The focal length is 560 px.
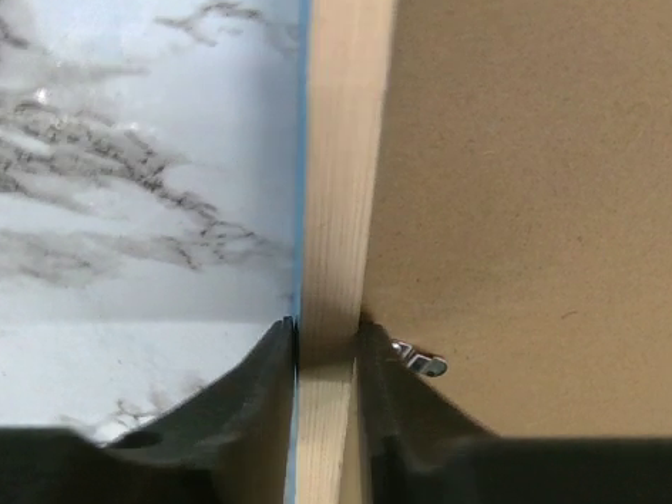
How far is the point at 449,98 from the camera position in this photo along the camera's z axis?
0.125 metres

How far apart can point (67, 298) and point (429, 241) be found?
95 millimetres

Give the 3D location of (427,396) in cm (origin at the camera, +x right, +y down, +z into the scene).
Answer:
(1.5, 2.4, 9.1)

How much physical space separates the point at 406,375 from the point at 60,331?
9.9 centimetres

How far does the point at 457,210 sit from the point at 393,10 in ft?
0.169

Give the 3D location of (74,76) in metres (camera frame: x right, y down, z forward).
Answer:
(-0.052, -0.035, 0.114)

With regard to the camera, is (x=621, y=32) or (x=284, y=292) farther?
(x=284, y=292)

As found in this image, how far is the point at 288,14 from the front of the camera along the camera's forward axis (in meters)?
0.112

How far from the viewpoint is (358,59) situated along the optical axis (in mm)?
108

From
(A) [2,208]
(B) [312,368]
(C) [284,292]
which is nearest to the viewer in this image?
(B) [312,368]

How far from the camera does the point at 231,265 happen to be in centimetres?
14.5

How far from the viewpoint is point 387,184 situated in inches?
5.38

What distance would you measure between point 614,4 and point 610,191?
0.047m

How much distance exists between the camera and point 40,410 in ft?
0.545

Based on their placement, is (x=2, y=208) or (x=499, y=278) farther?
(x=499, y=278)

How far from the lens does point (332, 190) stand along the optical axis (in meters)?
0.120

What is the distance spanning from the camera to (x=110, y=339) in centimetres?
15.4

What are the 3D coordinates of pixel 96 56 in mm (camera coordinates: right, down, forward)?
(-47, -39, 112)

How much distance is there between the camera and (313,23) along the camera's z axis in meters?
0.103

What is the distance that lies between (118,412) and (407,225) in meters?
0.105

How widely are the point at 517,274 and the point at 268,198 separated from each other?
0.241 feet

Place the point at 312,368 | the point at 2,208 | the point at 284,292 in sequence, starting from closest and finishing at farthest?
the point at 312,368, the point at 2,208, the point at 284,292
